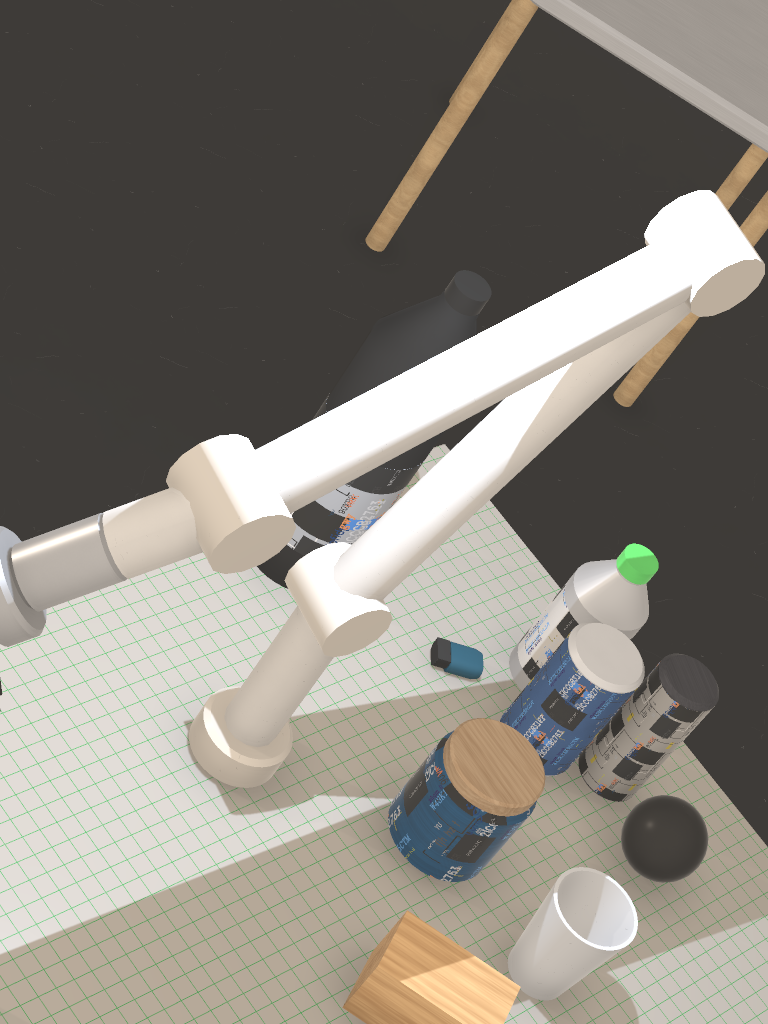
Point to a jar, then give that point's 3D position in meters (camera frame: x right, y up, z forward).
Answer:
[466, 799], at (0.059, -0.205, 1.878)

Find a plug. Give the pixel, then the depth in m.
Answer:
(457, 658), 2.074 m

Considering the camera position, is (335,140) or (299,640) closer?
(299,640)

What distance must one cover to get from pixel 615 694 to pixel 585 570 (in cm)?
11.9

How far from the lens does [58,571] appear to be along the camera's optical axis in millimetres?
1488

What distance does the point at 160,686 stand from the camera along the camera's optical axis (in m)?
1.94

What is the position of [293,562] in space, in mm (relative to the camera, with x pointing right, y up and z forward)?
(-70, -39, 2043)

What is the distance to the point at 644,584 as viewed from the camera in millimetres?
2041

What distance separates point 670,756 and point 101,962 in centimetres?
57.2

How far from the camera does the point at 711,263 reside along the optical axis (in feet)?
5.31

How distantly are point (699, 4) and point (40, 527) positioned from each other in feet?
3.49

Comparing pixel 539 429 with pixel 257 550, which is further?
pixel 539 429

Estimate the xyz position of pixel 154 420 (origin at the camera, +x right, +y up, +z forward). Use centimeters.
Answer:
(-26.2, 10.5, 301.6)

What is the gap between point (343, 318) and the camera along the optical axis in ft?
10.78

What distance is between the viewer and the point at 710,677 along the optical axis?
2.01 m

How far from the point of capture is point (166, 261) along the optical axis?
3.20m

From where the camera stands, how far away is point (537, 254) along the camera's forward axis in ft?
11.66

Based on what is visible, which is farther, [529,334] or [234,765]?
[234,765]

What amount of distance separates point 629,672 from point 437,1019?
332 mm
